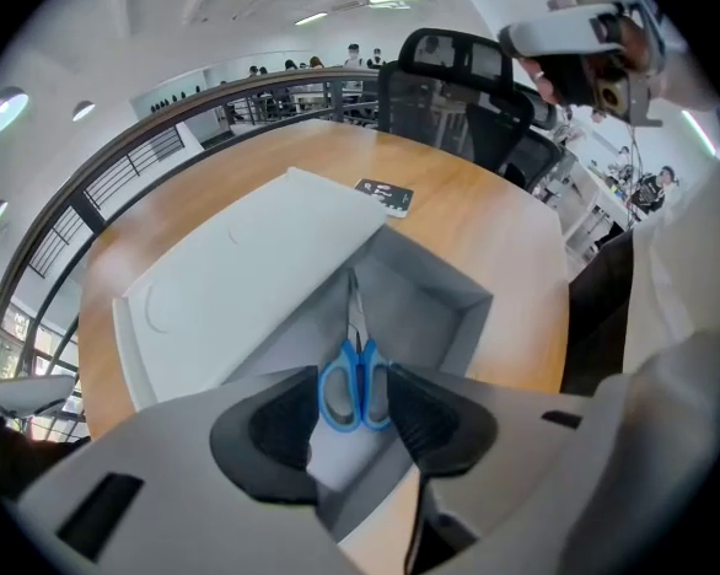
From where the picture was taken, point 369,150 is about 0.42m away.
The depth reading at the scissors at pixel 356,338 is 0.17m.
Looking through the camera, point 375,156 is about 0.40m away.
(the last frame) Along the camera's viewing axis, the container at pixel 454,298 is 0.18m out.
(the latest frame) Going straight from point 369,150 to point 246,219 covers 0.42m.
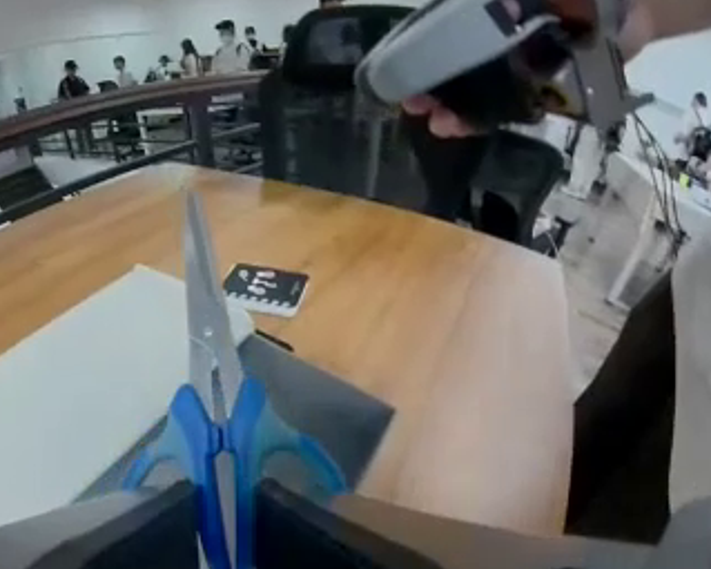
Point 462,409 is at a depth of 0.31m.
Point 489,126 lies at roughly 0.22m from the camera.
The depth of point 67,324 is 0.20m.
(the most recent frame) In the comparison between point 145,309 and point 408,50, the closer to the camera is point 408,50.
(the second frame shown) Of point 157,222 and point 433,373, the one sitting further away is point 157,222.
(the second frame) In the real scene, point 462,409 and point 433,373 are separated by 0.05m, point to point.
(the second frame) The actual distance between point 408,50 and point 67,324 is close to 0.30m.
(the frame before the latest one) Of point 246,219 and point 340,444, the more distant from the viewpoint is point 246,219.
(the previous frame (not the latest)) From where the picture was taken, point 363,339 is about 0.16m away.
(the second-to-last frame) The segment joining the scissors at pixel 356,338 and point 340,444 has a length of 0.09m.
